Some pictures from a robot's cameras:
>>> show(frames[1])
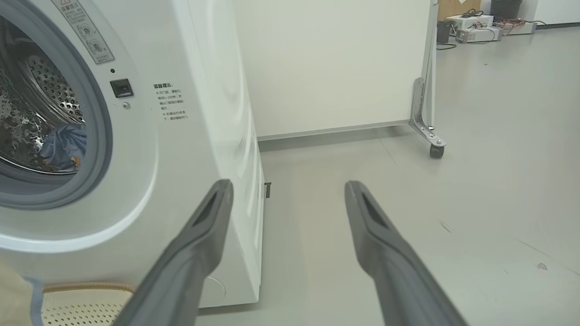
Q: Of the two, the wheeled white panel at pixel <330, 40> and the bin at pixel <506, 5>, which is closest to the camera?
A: the wheeled white panel
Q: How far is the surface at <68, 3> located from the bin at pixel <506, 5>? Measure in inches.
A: 134.1 inches
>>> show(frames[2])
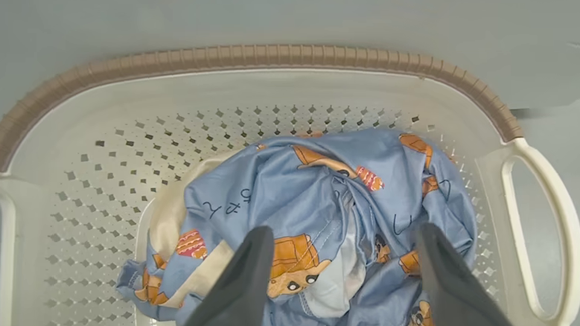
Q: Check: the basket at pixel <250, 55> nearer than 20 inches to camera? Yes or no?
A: yes
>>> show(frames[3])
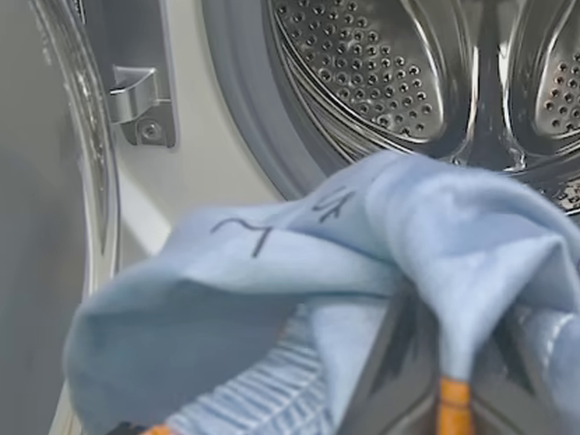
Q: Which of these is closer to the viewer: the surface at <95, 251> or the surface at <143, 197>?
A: the surface at <95, 251>
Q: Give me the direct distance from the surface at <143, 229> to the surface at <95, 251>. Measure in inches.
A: 6.5 inches
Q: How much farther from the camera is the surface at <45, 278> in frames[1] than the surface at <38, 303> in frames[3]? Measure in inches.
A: 10.0 inches
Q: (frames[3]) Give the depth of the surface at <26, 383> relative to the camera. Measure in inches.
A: 9.1 inches
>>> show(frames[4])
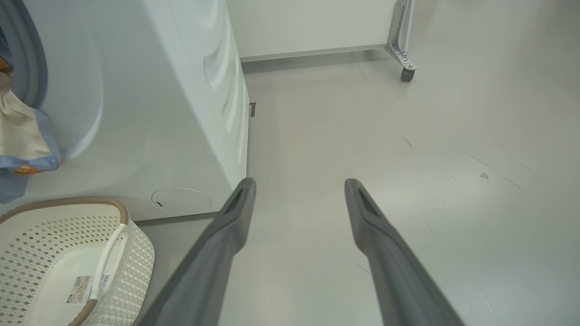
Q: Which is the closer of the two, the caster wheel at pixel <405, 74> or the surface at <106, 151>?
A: the surface at <106, 151>
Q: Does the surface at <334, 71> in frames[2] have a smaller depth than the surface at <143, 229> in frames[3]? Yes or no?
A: yes
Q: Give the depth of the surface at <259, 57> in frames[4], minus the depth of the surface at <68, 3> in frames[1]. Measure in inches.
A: 23.9 inches
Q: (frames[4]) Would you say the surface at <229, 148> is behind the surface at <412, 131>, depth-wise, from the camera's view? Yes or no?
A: no
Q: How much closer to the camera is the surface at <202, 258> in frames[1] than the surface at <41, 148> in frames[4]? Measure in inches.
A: 8.7 inches
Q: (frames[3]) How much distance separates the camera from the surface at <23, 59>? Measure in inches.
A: 7.3 inches
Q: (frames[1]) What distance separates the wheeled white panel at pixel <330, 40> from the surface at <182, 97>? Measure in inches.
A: 28.6 inches
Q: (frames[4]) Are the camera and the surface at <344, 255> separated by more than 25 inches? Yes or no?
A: no
